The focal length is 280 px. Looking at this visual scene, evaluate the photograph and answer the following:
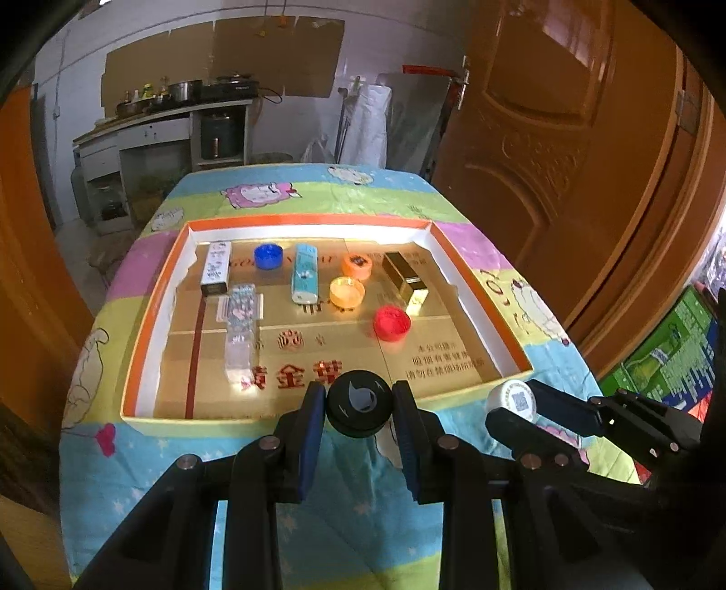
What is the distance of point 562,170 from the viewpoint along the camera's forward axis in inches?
17.89

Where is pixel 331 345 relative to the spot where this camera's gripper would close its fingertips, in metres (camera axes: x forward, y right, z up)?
(0.086, -0.022, 0.013)

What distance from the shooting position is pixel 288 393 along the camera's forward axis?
184 millimetres

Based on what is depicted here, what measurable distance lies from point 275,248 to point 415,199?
315 millimetres

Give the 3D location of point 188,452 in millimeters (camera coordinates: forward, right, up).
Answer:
(139, -110, -87)

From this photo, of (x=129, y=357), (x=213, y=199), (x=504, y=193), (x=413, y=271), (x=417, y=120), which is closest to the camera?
(x=129, y=357)

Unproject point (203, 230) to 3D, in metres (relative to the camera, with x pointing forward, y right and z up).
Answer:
(0.268, -0.178, 0.097)

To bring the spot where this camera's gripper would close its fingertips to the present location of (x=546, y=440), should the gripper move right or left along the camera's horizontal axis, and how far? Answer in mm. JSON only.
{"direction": "right", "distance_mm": 84}

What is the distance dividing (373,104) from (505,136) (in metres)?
0.76

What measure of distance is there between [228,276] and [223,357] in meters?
0.09

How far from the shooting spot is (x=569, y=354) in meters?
0.27

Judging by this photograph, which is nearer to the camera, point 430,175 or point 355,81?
point 430,175

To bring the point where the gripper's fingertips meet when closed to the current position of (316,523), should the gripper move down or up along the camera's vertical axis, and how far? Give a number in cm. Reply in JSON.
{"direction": "down", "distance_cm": 8.6}

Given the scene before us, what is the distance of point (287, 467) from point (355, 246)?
0.28 m

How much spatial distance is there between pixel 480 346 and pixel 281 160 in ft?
6.01

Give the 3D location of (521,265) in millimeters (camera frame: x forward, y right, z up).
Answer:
(649, 432, 138)

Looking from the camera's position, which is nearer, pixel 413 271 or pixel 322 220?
pixel 413 271

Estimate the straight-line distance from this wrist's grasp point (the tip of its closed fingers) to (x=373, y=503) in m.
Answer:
0.08

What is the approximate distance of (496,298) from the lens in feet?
1.00

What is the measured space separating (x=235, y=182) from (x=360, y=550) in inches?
20.99

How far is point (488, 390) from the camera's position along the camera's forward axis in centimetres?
18.6

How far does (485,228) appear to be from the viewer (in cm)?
78.9

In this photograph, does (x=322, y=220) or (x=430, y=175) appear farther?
(x=430, y=175)

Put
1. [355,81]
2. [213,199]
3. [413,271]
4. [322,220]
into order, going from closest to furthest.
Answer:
[413,271] < [322,220] < [213,199] < [355,81]

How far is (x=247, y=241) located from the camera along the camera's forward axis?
0.29 metres

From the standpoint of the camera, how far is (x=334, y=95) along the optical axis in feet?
5.00

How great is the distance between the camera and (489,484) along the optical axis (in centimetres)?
6.4
